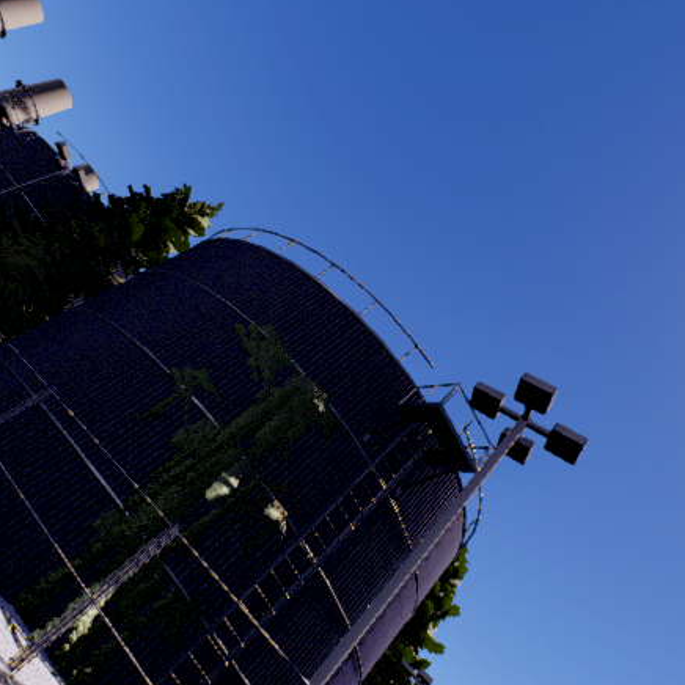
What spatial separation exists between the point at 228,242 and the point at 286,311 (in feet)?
17.1

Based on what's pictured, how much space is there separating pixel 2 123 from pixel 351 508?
3004 centimetres

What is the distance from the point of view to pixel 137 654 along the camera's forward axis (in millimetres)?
10994

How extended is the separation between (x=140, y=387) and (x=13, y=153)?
72.4ft

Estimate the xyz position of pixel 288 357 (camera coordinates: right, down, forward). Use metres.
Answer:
(-1.72, 0.46, 15.33)

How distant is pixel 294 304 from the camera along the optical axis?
16682 mm

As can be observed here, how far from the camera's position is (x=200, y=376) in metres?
14.2

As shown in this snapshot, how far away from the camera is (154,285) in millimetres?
17382

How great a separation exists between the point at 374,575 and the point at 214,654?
534 cm

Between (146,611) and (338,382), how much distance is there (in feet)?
26.0

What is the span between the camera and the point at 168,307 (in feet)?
52.7

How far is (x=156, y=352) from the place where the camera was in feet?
47.8

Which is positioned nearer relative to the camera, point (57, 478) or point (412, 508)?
point (57, 478)

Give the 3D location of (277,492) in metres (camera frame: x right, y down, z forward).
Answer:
(-1.82, 4.08, 13.60)

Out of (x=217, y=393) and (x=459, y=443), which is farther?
(x=459, y=443)

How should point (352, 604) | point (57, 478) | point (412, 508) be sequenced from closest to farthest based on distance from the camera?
point (57, 478) < point (352, 604) < point (412, 508)

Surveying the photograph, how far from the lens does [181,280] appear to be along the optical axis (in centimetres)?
1742

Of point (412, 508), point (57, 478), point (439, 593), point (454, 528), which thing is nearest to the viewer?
point (57, 478)

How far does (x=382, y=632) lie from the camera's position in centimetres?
1663

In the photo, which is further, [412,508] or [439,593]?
[439,593]

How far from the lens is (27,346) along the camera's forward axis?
15.2 meters

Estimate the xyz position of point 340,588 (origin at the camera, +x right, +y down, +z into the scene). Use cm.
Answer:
(-13, 700, 1446)

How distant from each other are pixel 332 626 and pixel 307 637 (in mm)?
912
